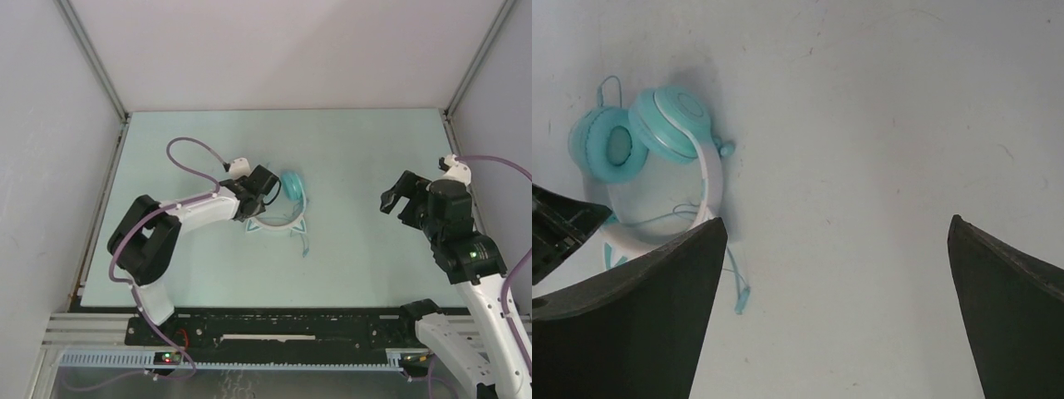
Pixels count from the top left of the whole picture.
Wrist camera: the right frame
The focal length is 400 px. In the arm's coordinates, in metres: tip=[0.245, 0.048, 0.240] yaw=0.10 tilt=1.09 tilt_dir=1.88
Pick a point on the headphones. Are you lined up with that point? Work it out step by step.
Headphones: pixel (671, 125)
Going straight down, the gripper lands at: (929, 241)
Gap right in the picture: about -0.244 m
Gap up in the picture: about 0.116 m
Picture right, in the arm's axes = (cos(yaw), sin(yaw)) = (cos(0.10), sin(0.10)) = (0.995, 0.100)
Picture up, in the arm's axes = (-sin(yaw), cos(yaw)) = (-0.100, 0.995)
Move = gap right * picture right + gap up * picture up = -0.244 * (0.995, 0.100) + 0.116 * (-0.100, 0.995) = (-0.254, 0.091) m
Goal = tip + move = (0.245, 0.048) + (-0.254, 0.091) = (-0.009, 0.139) m
Distance to move = sqrt((-0.254)^2 + 0.091^2) = 0.270 m
Lined up (within 0.02 m)? 0.270 >= 0.02, so no
